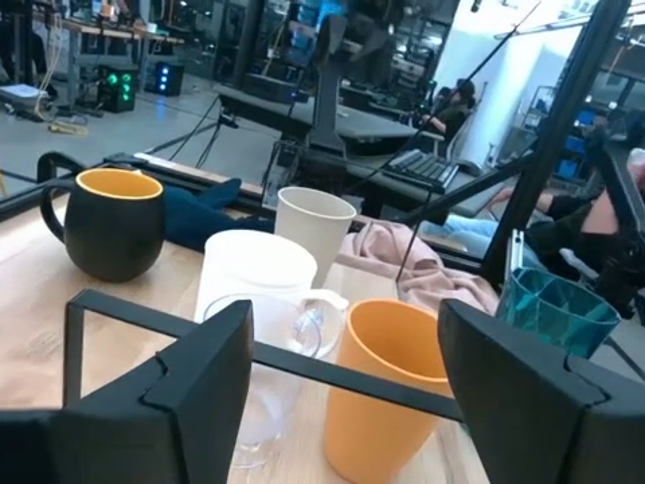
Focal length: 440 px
Which one is farther, camera-wise: the spot at pixel (14, 38) or the spot at pixel (421, 186)?
Answer: the spot at pixel (14, 38)
Which one is farther, camera-wise: the spot at pixel (567, 366) or the spot at pixel (378, 438)?
Answer: the spot at pixel (378, 438)
Which one is farther, camera-wise: the spot at pixel (15, 110) or the spot at pixel (324, 159)?
Answer: the spot at pixel (15, 110)
How far do you reckon the spot at pixel (567, 366) is from the spot at pixel (421, 186)?
Answer: about 101.3 centimetres
is the camera less than 400 centimetres away from the spot at pixel (180, 36)
Answer: nope
The spot at pixel (14, 38) to the spot at pixel (180, 36), how far?
Answer: about 179.7 centimetres
Taking depth into account, what's the distance between the spot at pixel (378, 438) and the spot at pixel (15, 110)?
Answer: about 472.6 centimetres
